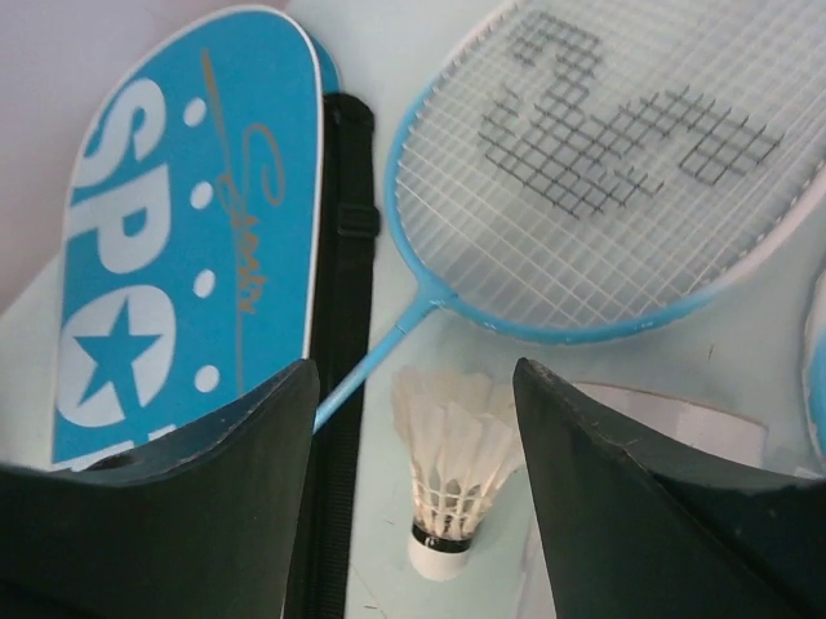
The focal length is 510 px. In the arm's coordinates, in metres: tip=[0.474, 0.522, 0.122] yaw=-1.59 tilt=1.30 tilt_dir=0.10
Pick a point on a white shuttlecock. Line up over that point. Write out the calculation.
White shuttlecock: pixel (454, 418)
Going straight down, the gripper lands at: (458, 397)
Error right in the picture: about -0.002 m
Error up in the picture: about -0.007 m
Picture right, in the arm's axes = (cos(yaw), sin(yaw)) = (cos(-1.59), sin(-1.59)) = (-0.019, -1.000)
Picture up, in the arm's axes = (-sin(yaw), cos(yaw)) = (1.000, -0.019)
Move = error right * picture right + error up * picture up = -0.002 * (-0.019, -1.000) + (-0.007) * (1.000, -0.019) = (-0.007, 0.002) m
Target = tip + move = (0.474, 0.522) + (-0.007, 0.002) = (0.467, 0.524) m
Length of the move = sqrt((-0.007)^2 + 0.002^2) = 0.007 m
Lined up to begin with (within 0.02 m)? 0.007 < 0.02, so yes
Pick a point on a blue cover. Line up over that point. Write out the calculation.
Blue cover: pixel (194, 209)
Going straight down, the gripper lands at: (458, 397)
Error right in the picture: about -0.192 m
Error up in the picture: about 0.151 m
Picture right, in the arm's axes = (cos(yaw), sin(yaw)) = (cos(-1.59), sin(-1.59)) = (-0.019, -1.000)
Picture up, in the arm's axes = (-sin(yaw), cos(yaw)) = (1.000, -0.019)
Move = error right * picture right + error up * picture up = -0.192 * (-0.019, -1.000) + 0.151 * (1.000, -0.019) = (0.155, 0.189) m
Target = tip + move = (0.474, 0.522) + (0.155, 0.189) = (0.629, 0.711) m
Length of the move = sqrt(0.155^2 + 0.189^2) = 0.244 m
Lined up to begin with (within 0.02 m)? 0.244 >= 0.02, so no
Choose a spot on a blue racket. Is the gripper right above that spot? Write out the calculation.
Blue racket: pixel (607, 160)
Going straight down, the gripper lands at: (458, 397)
Error right in the picture: about 0.065 m
Error up in the picture: about 0.116 m
Picture right, in the arm's axes = (cos(yaw), sin(yaw)) = (cos(-1.59), sin(-1.59)) = (-0.019, -1.000)
Picture up, in the arm's axes = (-sin(yaw), cos(yaw)) = (1.000, -0.019)
Move = error right * picture right + error up * picture up = 0.065 * (-0.019, -1.000) + 0.116 * (1.000, -0.019) = (0.115, -0.067) m
Target = tip + move = (0.474, 0.522) + (0.115, -0.067) = (0.589, 0.455) m
Length of the move = sqrt(0.115^2 + (-0.067)^2) = 0.133 m
Lined up (within 0.02 m)? 0.133 >= 0.02, so no
